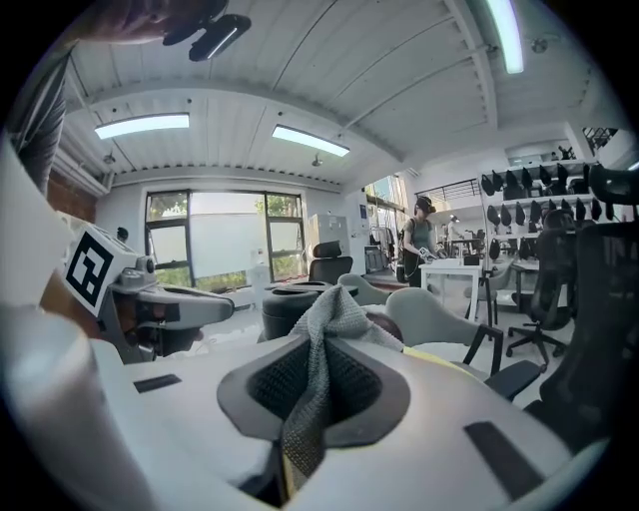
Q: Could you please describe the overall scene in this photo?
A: This is a wide fisheye view of a bright indoor workspace with a white ceiling, long lights and large windows. A greyish textured cloth hangs over a dark part of the pale equipment in the foreground. Several office chairs are around the room, and a person is at a white table in the background.
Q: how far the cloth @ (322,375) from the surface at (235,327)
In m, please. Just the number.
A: 2.57
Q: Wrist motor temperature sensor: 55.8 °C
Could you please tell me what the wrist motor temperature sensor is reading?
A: The wrist motor temperature sensor reads 55.8 °C.
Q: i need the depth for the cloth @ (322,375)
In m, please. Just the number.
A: 0.10
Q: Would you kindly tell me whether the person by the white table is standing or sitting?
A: The person is standing.
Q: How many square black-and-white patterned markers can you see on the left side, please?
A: One marker
